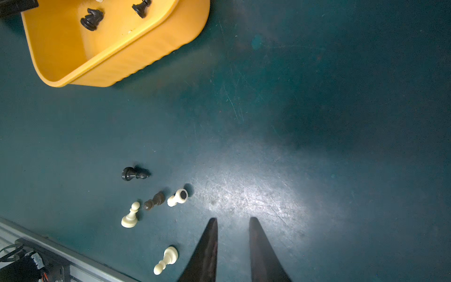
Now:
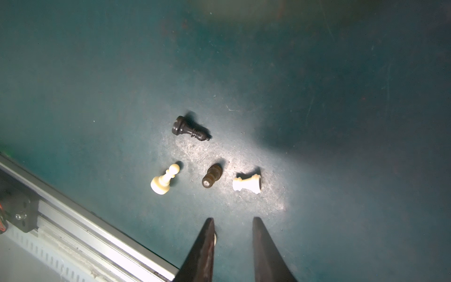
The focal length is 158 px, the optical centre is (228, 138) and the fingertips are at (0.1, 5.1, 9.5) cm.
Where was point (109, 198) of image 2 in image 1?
[109, 246]
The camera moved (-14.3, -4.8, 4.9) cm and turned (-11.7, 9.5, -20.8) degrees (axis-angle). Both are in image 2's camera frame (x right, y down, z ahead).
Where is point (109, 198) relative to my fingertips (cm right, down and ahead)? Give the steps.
Match in image 1: (109, 246)
Lens distortion: small
With the camera's turn undone = (109, 246) rotated by (11.7, -9.5, 20.8) degrees = (47, 163)
Disparity in x = 47 - 109 = -62 px
Pixels from centre = 47 - 228 = -181 px
Depth = (focal length * move right - pixels from centre * move ahead) / disparity = (158 * (-14.3) - (-181) * 4.9) / (-62) = (-2259.4 - (-886.9)) / (-62) = -1372.5 / (-62) = 22.1 cm
Right of the camera ~ -16.7 cm
Down from the camera ~ 7.8 cm
Offset = (right, down, depth) - fingertips = (-16.7, 7.8, 22.1) - (0.1, 5.1, 9.5) = (-16.8, 2.7, 12.6) cm
Would closing now pinch that exact spot? no
